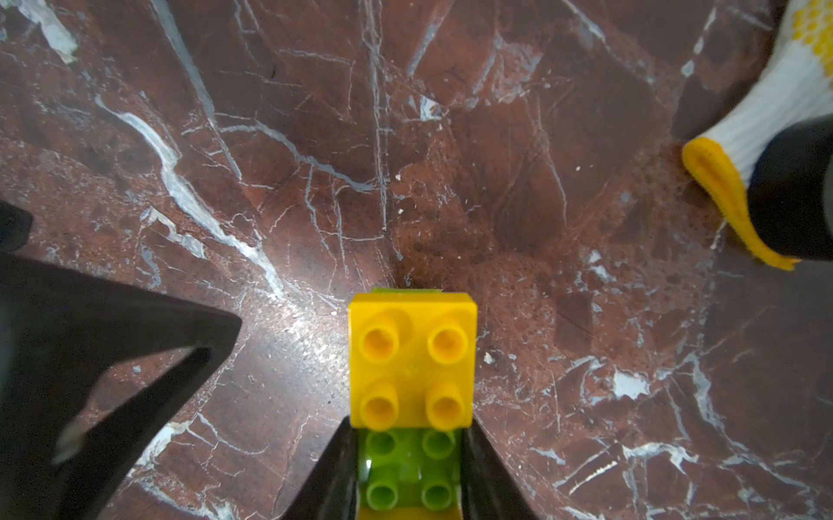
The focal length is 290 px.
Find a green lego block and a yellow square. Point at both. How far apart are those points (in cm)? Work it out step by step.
Green lego block: at (409, 461), depth ~ 8.2 cm
Yellow square: at (412, 334), depth ~ 7.4 cm
Difference in the image plane ~ 3.5 cm
Depth difference = 8.2 - 7.4 = 0.8 cm
Total distance = sqrt(difference in the image plane**2 + depth difference**2) = sqrt(3.5**2 + 0.8**2) = 3.6 cm
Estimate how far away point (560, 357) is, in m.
0.16
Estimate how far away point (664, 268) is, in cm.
15.0
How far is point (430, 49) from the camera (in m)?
0.14
